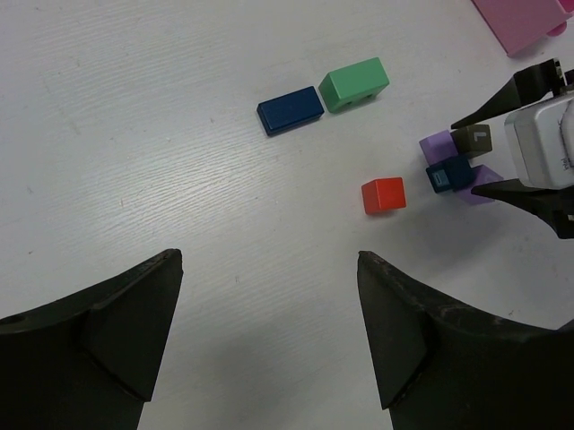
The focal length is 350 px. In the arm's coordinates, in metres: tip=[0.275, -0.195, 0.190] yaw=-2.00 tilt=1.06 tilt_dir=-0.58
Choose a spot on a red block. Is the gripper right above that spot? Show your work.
Red block: at (383, 194)
Where the gripper would land: (226, 266)
Gap right in the picture ≈ 0.141 m
Gap up in the picture ≈ 0.067 m
Picture right, in the arm's axes = (cos(yaw), sin(yaw)) = (cos(-2.00), sin(-2.00)) = (-0.416, -0.909)
Picture up, in the arm's axes = (-sin(yaw), cos(yaw)) = (0.909, -0.416)
Move = gap right × picture right + gap up × picture up = 0.141 × (-0.416, -0.909) + 0.067 × (0.909, -0.416) = (0.002, -0.156) m
New position = tip + move = (0.275, -0.195) + (0.002, -0.156) = (0.277, -0.351) m
Length of the move = √(0.002² + (-0.156)²) = 0.156 m
Lined up (within 0.02 m)? 0.156 ≥ 0.02, so no
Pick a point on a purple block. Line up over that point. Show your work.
Purple block: at (439, 147)
Where the gripper would land: (226, 266)
Gap right in the picture ≈ 0.217 m
Gap up in the picture ≈ 0.125 m
Picture right, in the arm's axes = (cos(yaw), sin(yaw)) = (cos(-2.00), sin(-2.00)) = (-0.416, -0.909)
Picture up, in the arm's axes = (-sin(yaw), cos(yaw)) = (0.909, -0.416)
Move = gap right × picture right + gap up × picture up = 0.217 × (-0.416, -0.909) + 0.125 × (0.909, -0.416) = (0.023, -0.249) m
New position = tip + move = (0.275, -0.195) + (0.023, -0.249) = (0.298, -0.444) m
Length of the move = √(0.023² + (-0.249)²) = 0.250 m
Lined up before moving (within 0.02 m)? 0.250 ≥ 0.02, so no
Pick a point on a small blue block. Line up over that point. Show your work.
Small blue block: at (285, 112)
Where the gripper would land: (226, 266)
Gap right in the picture ≈ 0.050 m
Gap up in the picture ≈ 0.145 m
Picture right, in the arm's axes = (cos(yaw), sin(yaw)) = (cos(-2.00), sin(-2.00)) = (-0.416, -0.909)
Picture up, in the arm's axes = (-sin(yaw), cos(yaw)) = (0.909, -0.416)
Move = gap right × picture right + gap up × picture up = 0.050 × (-0.416, -0.909) + 0.145 × (0.909, -0.416) = (0.111, -0.106) m
New position = tip + move = (0.275, -0.195) + (0.111, -0.106) = (0.386, -0.301) m
Length of the move = √(0.111² + (-0.106)²) = 0.153 m
Lined up before moving (within 0.02 m)? 0.153 ≥ 0.02, so no
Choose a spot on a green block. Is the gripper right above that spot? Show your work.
Green block: at (355, 82)
Where the gripper would land: (226, 266)
Gap right in the picture ≈ 0.115 m
Gap up in the picture ≈ 0.175 m
Picture right, in the arm's axes = (cos(yaw), sin(yaw)) = (cos(-2.00), sin(-2.00)) = (-0.416, -0.909)
Picture up, in the arm's axes = (-sin(yaw), cos(yaw)) = (0.909, -0.416)
Move = gap right × picture right + gap up × picture up = 0.115 × (-0.416, -0.909) + 0.175 × (0.909, -0.416) = (0.111, -0.177) m
New position = tip + move = (0.275, -0.195) + (0.111, -0.177) = (0.386, -0.372) m
Length of the move = √(0.111² + (-0.177)²) = 0.209 m
Lined up (within 0.02 m)? 0.209 ≥ 0.02, so no
